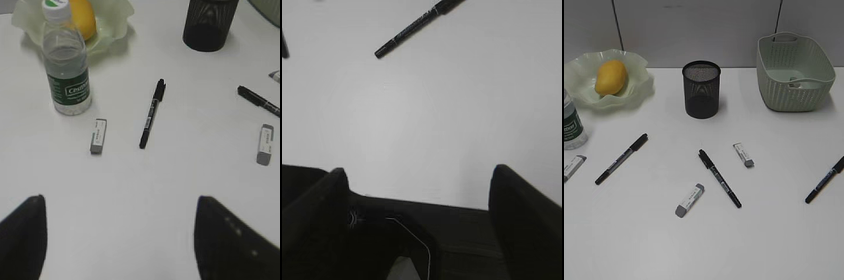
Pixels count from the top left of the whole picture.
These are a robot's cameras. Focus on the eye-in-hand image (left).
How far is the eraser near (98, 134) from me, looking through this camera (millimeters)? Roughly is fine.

~455mm

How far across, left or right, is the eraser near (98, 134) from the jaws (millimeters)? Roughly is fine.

left 25mm

